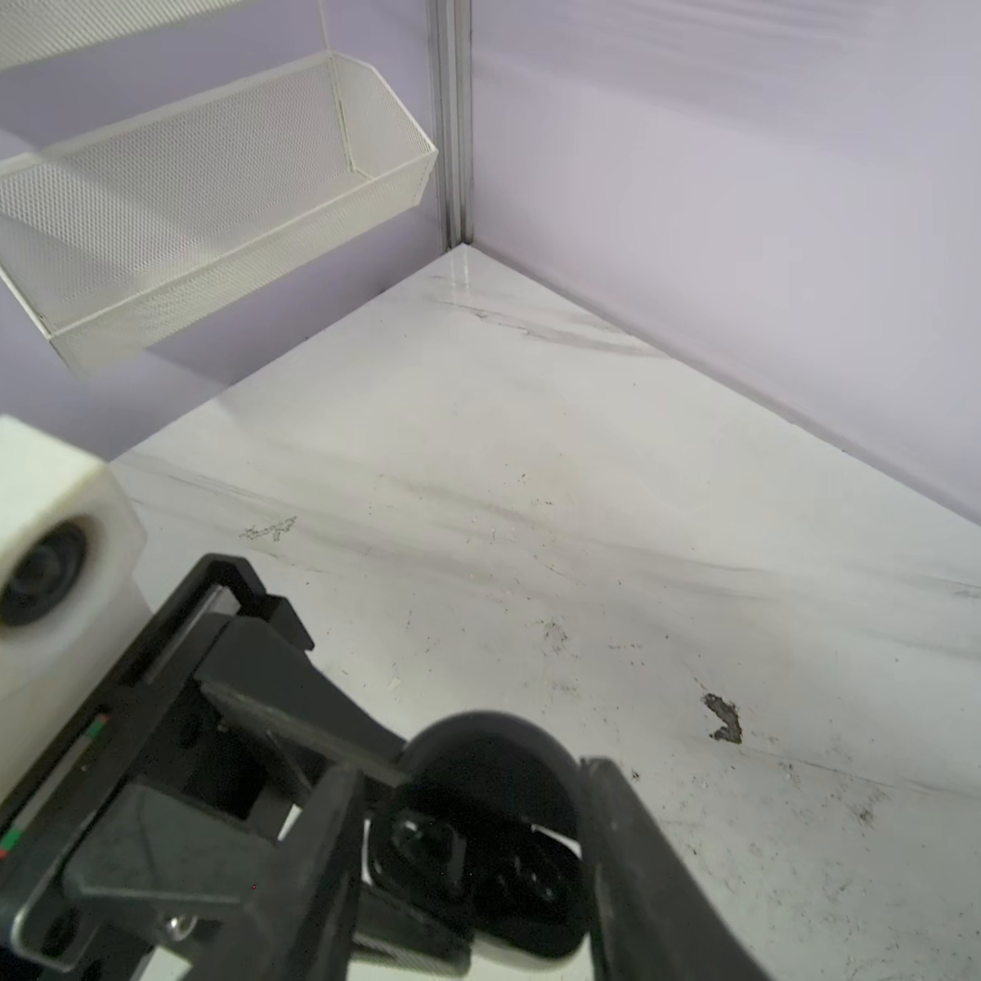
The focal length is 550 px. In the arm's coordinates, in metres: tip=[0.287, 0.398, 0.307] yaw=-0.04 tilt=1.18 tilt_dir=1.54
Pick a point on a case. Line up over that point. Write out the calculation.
Case: at (488, 857)
Where the gripper would land: (472, 817)
Gap right in the picture ≈ 0.003 m
Gap up in the picture ≈ -0.005 m
Picture right, in the arm's axes = (cos(yaw), sin(yaw)) = (cos(-0.04), sin(-0.04)) = (0.999, -0.040)
Picture up, in the arm's axes = (-sin(yaw), cos(yaw)) = (0.040, 0.999)
Move = gap right × picture right + gap up × picture up = 0.003 × (0.999, -0.040) + (-0.005) × (0.040, 0.999) = (0.003, -0.005) m
Goal = tip + move = (0.287, 0.398) + (0.003, -0.005) = (0.290, 0.393) m
Length of the move = √(0.003² + (-0.005)²) = 0.006 m
Lined up before moving (within 0.02 m)? 0.006 < 0.02, so yes
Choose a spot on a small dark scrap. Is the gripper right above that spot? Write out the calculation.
Small dark scrap: at (725, 714)
Where the gripper would land: (472, 817)
Gap right in the picture ≈ 0.165 m
Gap up in the picture ≈ 0.110 m
Picture right, in the arm's axes = (cos(yaw), sin(yaw)) = (cos(-0.04), sin(-0.04)) = (0.999, -0.040)
Picture up, in the arm's axes = (-sin(yaw), cos(yaw)) = (0.040, 0.999)
Move = gap right × picture right + gap up × picture up = 0.165 × (0.999, -0.040) + 0.110 × (0.040, 0.999) = (0.169, 0.103) m
Goal = tip + move = (0.287, 0.398) + (0.169, 0.103) = (0.456, 0.501) m
Length of the move = √(0.169² + 0.103²) = 0.198 m
Lined up (within 0.02 m)? 0.198 ≥ 0.02, so no
